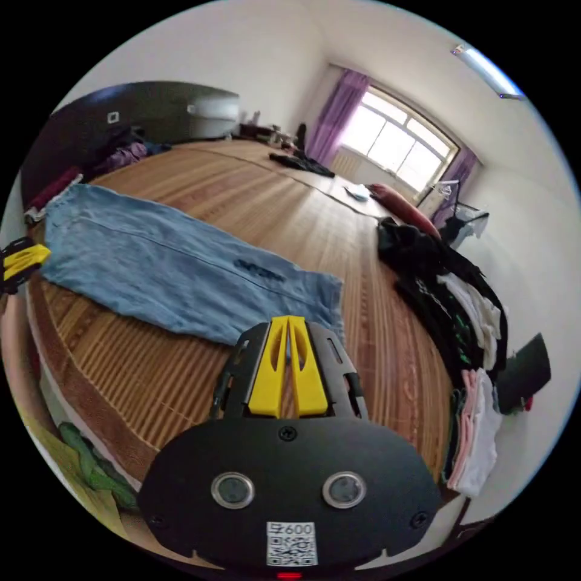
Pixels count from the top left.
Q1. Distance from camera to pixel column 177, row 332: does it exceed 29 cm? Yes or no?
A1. No.

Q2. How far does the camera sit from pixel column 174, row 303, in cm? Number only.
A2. 21.4

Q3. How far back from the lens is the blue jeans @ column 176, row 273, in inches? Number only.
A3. 9.4

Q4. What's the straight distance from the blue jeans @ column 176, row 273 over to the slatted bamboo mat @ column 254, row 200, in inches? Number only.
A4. 14.2

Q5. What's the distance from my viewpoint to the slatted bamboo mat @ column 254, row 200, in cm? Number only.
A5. 47.4

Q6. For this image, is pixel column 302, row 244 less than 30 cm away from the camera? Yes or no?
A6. No.

